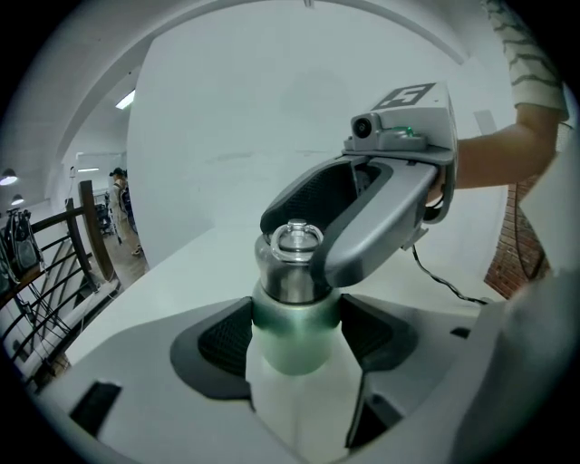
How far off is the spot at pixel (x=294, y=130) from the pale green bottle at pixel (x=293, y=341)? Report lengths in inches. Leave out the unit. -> 22.7
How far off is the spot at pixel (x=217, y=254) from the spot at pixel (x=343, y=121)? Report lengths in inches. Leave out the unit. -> 24.9
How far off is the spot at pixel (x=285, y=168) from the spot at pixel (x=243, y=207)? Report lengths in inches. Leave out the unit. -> 9.1
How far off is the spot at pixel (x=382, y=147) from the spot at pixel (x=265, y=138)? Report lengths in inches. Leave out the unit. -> 19.3
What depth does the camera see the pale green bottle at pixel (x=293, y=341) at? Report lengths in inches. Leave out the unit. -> 3.1
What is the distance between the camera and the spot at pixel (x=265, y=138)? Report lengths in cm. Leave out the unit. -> 45.2
